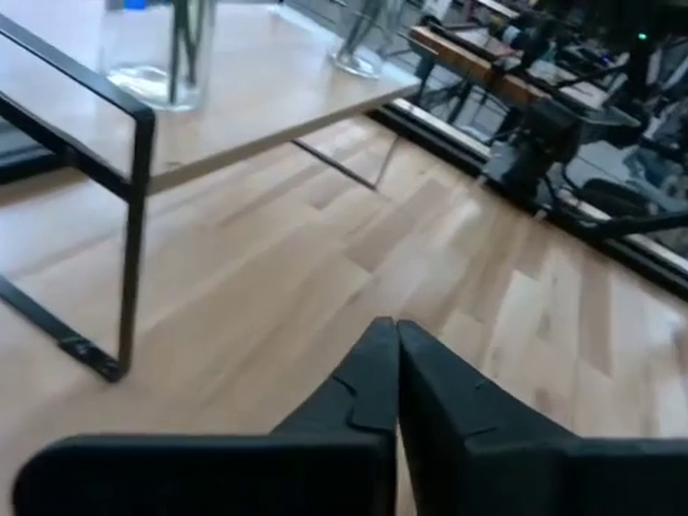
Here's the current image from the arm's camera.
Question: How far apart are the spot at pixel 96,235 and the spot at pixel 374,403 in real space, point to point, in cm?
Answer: 37.7 cm

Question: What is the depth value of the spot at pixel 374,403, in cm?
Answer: 6.6 cm

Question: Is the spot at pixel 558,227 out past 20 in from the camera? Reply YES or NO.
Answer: YES

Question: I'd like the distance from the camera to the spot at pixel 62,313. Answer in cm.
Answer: 31.6 cm

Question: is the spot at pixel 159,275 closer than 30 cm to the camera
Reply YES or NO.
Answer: NO

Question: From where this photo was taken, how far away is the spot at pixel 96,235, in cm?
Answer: 38.0 cm

